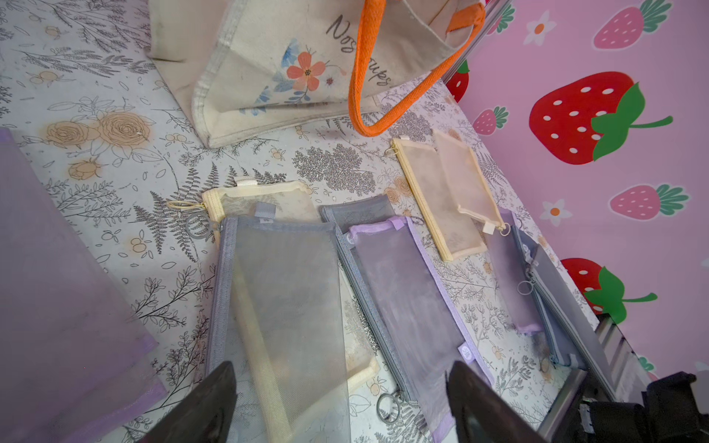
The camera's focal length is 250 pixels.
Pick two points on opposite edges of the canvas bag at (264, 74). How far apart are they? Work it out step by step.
Actual size ≈ 33.3 cm
Edges: (160, 74), (442, 74)
Apparent size = 442 − 160 = 282 px
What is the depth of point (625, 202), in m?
0.50
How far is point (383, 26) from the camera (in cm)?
22.3
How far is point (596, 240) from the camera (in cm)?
54.5
